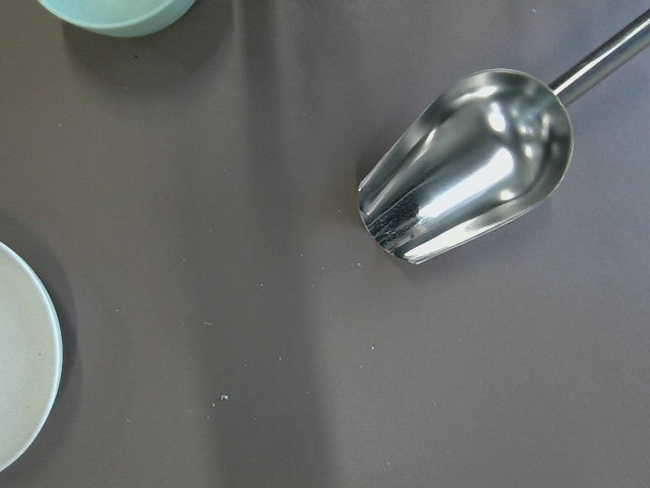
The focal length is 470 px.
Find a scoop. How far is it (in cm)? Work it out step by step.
Pixel: (466, 179)
Endpoints: (480, 72), (549, 193)
Size in pixels = √((549 - 480)² + (193 - 72)²) = 139 px
Physical size ≈ 9.1 cm
Distance from the camera = focal length · physical size / size in pixels = 470 · 9.1 / 139 = 30.8 cm
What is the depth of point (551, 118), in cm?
30.4
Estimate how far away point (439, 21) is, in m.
0.35
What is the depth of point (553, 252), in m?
0.34
